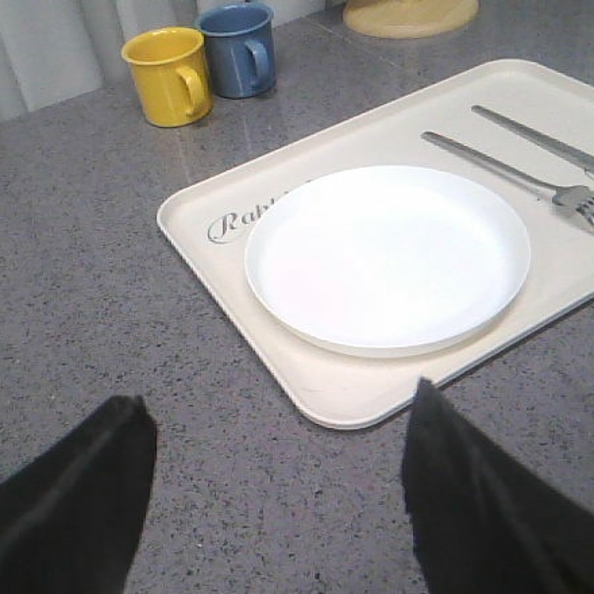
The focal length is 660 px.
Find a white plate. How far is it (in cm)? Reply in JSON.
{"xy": [378, 262], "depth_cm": 44.4}
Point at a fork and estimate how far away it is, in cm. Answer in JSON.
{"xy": [577, 199], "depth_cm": 45.8}
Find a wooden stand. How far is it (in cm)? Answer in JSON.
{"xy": [402, 23], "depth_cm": 71.5}
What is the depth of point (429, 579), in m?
0.104
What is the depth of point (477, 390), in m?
0.362
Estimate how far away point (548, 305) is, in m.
0.399
